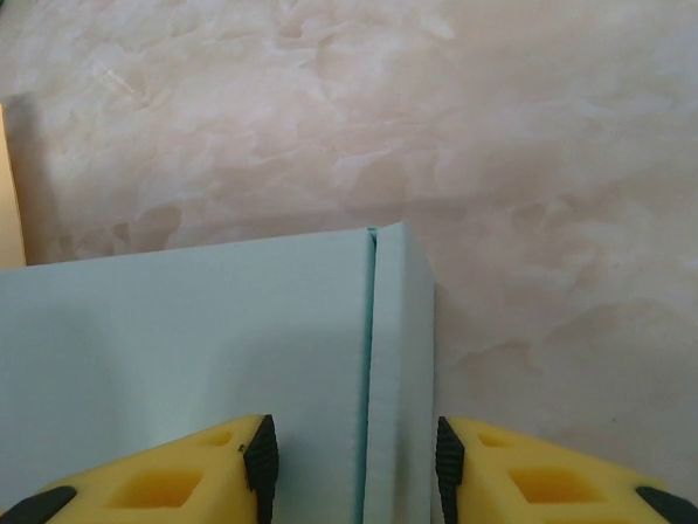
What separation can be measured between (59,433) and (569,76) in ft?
0.599

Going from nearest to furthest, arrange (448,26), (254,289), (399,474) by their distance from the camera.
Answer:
1. (399,474)
2. (254,289)
3. (448,26)

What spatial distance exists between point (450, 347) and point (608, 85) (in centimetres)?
9.1

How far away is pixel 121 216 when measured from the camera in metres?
0.208

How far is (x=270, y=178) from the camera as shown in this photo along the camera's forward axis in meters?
0.178

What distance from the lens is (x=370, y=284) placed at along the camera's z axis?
0.345 feet

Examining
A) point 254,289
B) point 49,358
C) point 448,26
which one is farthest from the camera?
point 448,26

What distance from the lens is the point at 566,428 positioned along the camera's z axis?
0.361 ft

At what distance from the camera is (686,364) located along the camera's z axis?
0.343ft

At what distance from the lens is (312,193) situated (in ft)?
0.549

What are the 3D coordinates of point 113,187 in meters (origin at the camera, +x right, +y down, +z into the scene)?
(-0.111, -0.035, 0.218)

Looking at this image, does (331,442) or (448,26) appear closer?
(331,442)

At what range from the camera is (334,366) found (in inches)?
3.96

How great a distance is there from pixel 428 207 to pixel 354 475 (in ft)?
0.278

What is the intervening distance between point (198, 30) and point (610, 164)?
206mm

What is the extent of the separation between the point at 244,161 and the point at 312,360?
111 millimetres

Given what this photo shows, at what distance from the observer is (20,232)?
214mm

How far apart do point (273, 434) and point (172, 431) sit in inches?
1.42

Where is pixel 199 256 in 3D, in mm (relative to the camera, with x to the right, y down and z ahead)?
(-41, -1, 127)

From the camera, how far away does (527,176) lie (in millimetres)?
136

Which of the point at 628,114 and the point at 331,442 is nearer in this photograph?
the point at 331,442

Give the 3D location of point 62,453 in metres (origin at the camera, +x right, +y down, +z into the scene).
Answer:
(-0.077, 0.051, 0.123)

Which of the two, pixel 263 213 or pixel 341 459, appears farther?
pixel 263 213
